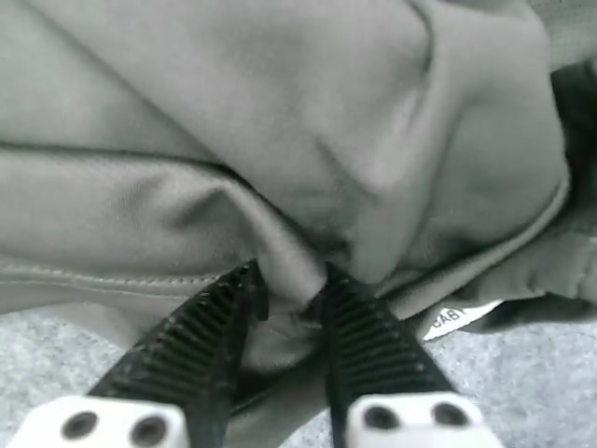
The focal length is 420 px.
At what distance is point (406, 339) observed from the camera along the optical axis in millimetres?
97

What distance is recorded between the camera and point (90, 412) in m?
0.075

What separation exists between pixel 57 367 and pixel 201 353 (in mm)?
97

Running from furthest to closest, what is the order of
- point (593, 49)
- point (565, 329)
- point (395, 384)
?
point (565, 329) > point (593, 49) > point (395, 384)

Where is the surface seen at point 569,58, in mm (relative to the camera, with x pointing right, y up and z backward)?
(70, 41, -108)

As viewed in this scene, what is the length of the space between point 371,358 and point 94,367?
0.378 ft

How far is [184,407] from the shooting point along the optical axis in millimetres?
81

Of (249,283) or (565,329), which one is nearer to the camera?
(249,283)

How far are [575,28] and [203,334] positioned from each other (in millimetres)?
118

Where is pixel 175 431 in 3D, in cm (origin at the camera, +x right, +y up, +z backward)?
(-2.0, -3.6, -7.2)

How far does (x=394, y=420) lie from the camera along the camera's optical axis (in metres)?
0.077

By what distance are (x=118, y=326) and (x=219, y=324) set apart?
5.9cm

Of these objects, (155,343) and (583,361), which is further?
(583,361)

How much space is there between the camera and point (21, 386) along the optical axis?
0.537 feet

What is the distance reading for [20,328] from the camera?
151 mm

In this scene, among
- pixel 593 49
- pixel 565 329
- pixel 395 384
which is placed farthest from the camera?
pixel 565 329

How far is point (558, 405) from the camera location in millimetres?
158

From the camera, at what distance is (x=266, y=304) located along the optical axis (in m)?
0.128

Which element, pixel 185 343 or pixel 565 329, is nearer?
pixel 185 343

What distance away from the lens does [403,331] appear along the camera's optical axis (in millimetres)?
100

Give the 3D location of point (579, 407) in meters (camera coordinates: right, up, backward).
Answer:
(0.107, -0.071, -0.158)

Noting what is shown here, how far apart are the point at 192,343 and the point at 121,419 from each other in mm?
25

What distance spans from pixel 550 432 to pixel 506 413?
0.85 inches
